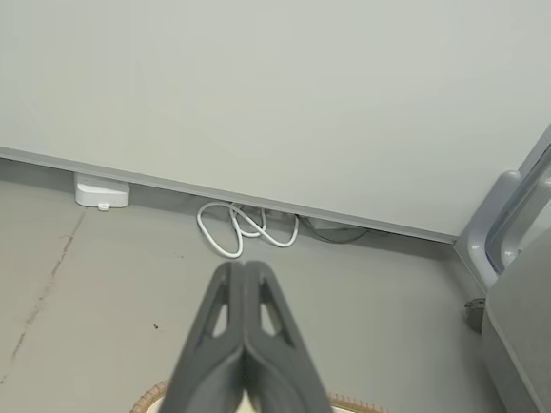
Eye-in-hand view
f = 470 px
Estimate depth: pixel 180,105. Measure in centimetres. 74.1 cm.
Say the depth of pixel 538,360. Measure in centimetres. 58.3 cm.
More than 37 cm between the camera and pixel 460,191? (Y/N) Y.
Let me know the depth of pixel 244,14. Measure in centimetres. 67.5 cm.
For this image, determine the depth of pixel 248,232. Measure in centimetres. 88.3 cm.
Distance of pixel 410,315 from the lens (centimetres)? 82.0 cm.
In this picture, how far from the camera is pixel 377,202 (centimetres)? 87.8 cm.
